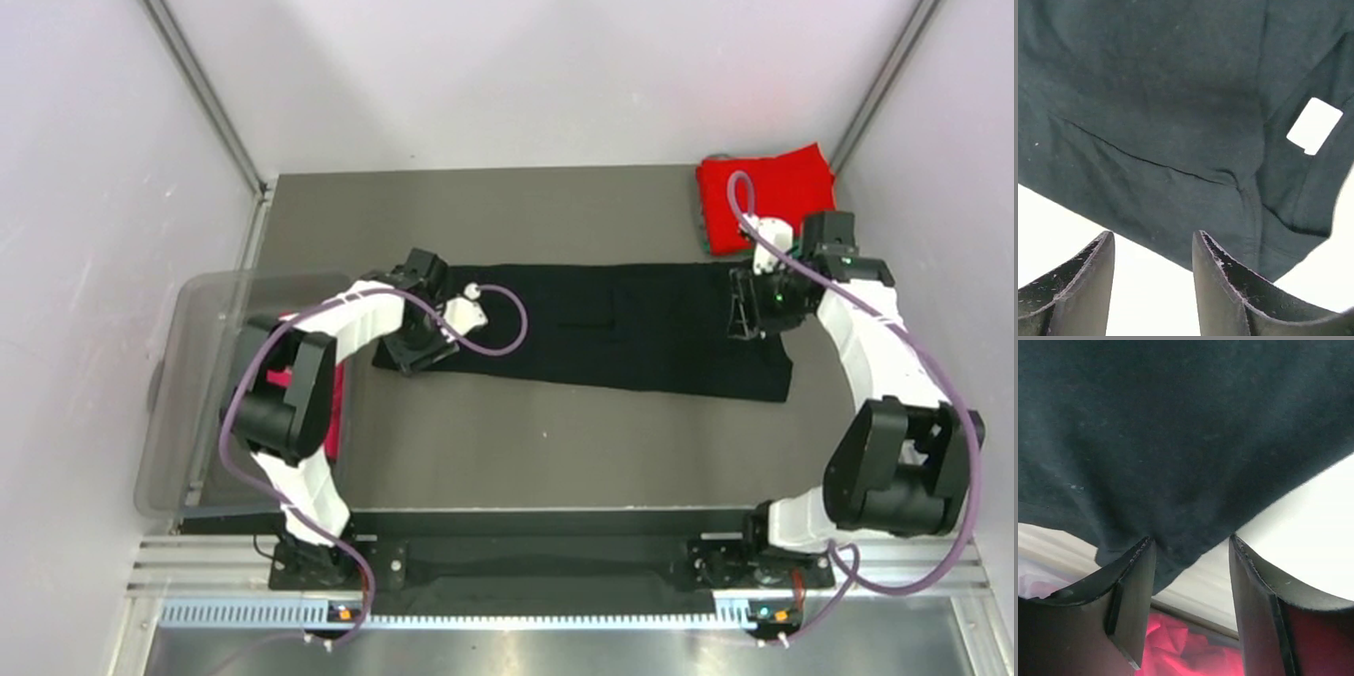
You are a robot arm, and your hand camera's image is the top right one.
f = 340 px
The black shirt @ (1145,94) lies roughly 12.5 cm from the fingertips.
